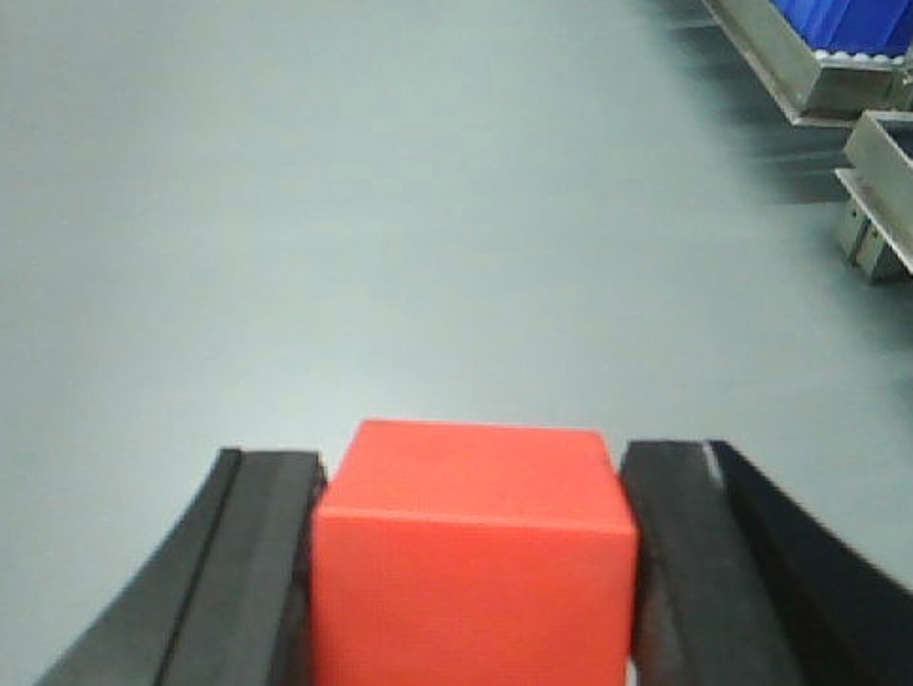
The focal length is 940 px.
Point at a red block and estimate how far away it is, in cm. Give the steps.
Position in the image: (472, 548)
Edges: (312, 579), (633, 582)
Size in pixels = √((633 − 312)² + (582 − 579)²) = 321 px
True size ≈ 3.5 cm
Depth = focal length × true size / size in pixels = 940 × 3.5 / 321 = 10.2 cm
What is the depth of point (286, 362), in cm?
143.0
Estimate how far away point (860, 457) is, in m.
1.305
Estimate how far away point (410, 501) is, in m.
0.105
